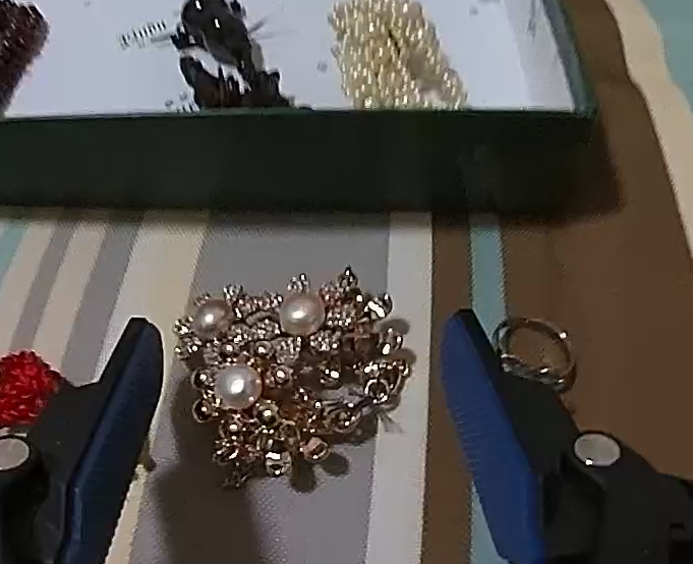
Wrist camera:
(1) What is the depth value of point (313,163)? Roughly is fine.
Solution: That's 5 in.
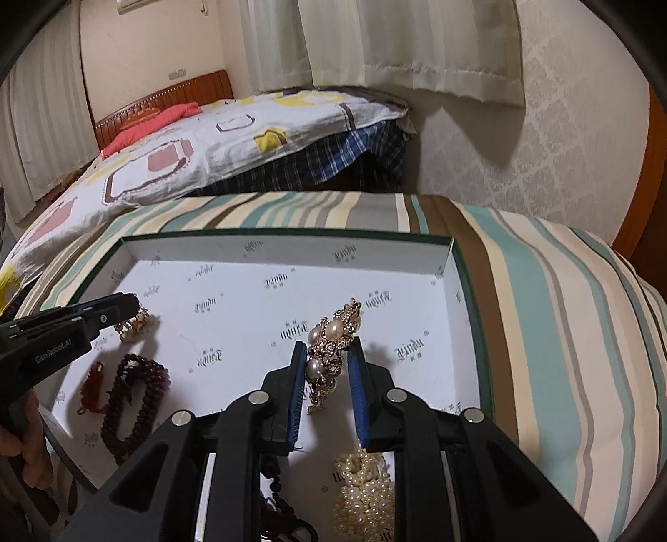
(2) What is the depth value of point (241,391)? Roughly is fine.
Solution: That's 5 in.
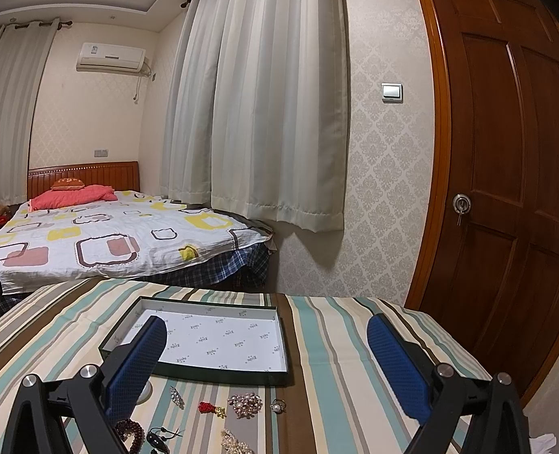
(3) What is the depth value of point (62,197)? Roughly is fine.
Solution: That's 62 in.
